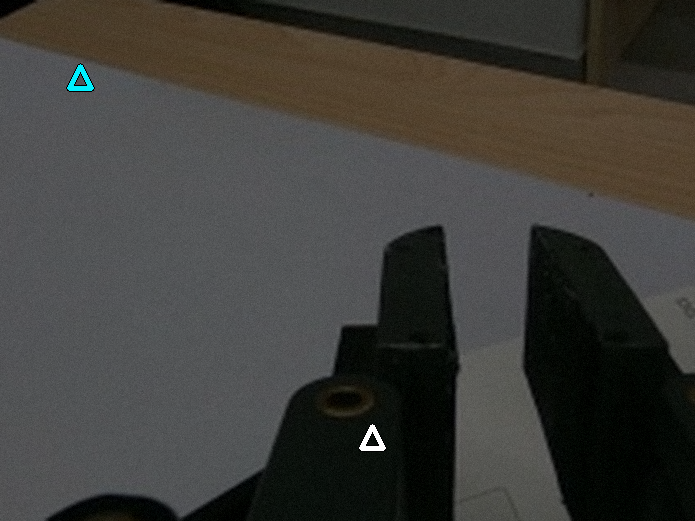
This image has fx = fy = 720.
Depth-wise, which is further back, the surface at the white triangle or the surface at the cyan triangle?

the surface at the cyan triangle

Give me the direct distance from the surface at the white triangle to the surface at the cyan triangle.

approx. 32.3 cm

